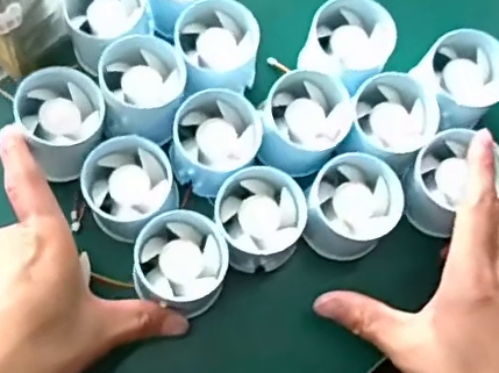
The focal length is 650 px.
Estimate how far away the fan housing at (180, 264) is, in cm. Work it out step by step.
Opposite edges: (189, 210), (190, 320)
True size ≈ 6.5 cm
Size in the image = √((190 - 189)² + (320 - 210)²) = 110 px
Distance from the camera = focal length × true size / size in the image = 650 × 6.5 / 110 = 38.4 cm
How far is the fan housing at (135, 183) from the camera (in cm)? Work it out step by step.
Opposite edges: (90, 213), (165, 153)
True size ≈ 5.7 cm
Size in the image = √((165 - 90)² + (213 - 153)²) = 96 px
Distance from the camera = focal length × true size / size in the image = 650 × 5.7 / 96 = 38.6 cm
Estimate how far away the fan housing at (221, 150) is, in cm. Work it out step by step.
Opposite edges: (211, 89), (211, 200)
True size ≈ 6.8 cm
Size in the image = 200 - 89 = 111 px
Distance from the camera = focal length × true size / size in the image = 650 × 6.8 / 111 = 39.8 cm
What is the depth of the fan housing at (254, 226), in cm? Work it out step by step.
Opposite edges: (254, 165), (254, 273)
True size ≈ 6.5 cm
Size in the image = 273 - 165 = 108 px
Distance from the camera = focal length × true size / size in the image = 650 × 6.5 / 108 = 39.1 cm
